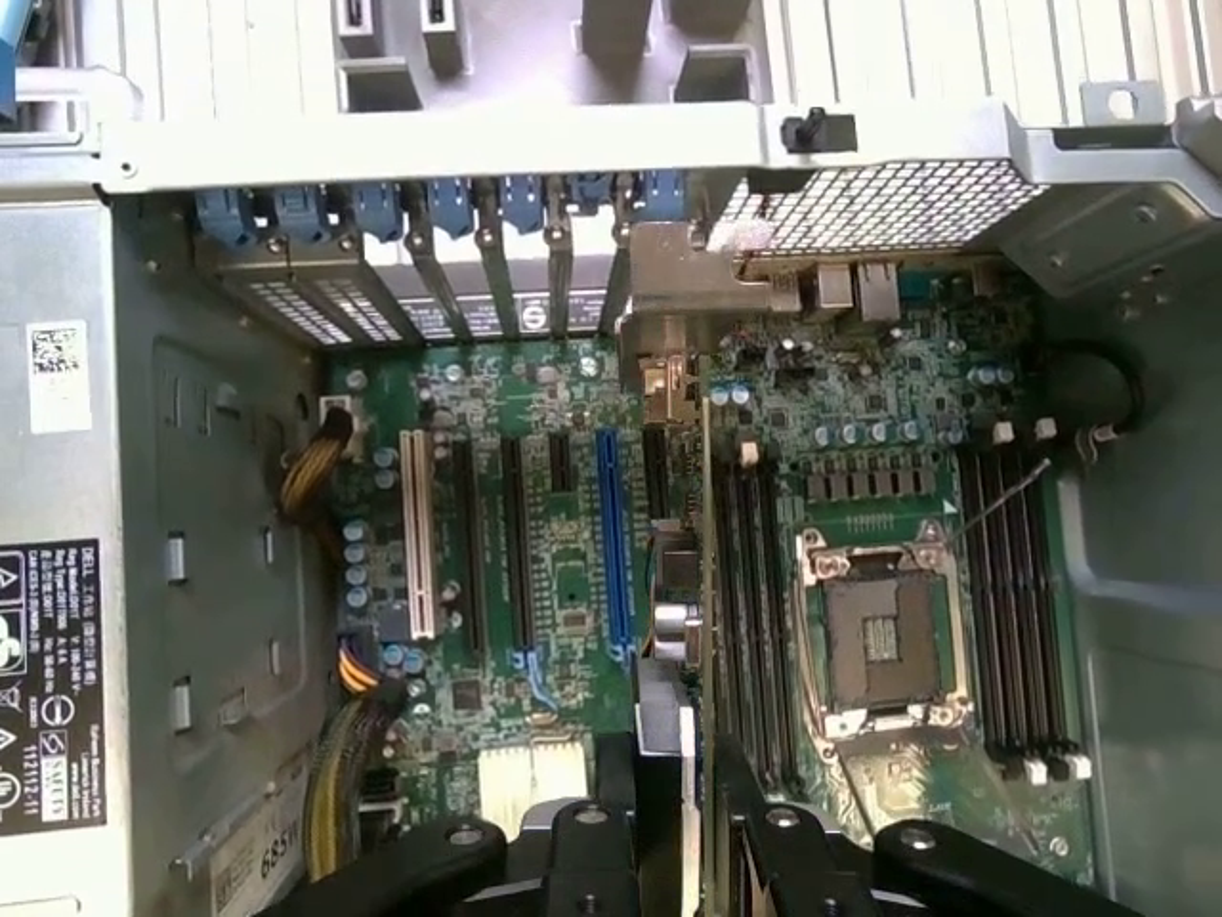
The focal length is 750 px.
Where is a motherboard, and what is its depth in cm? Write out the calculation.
Pixel: (516, 501)
Edge pixels: (347, 645), (1063, 571)
Size in the image = √((1063 − 347)² + (645 − 571)²) = 720 px
Physical size ≈ 31.3 cm
Depth = focal length × physical size / size in the image = 750 × 31.3 / 720 = 32.6 cm
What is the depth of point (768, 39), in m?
0.373
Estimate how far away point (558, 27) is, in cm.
35.7
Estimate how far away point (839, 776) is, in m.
0.324
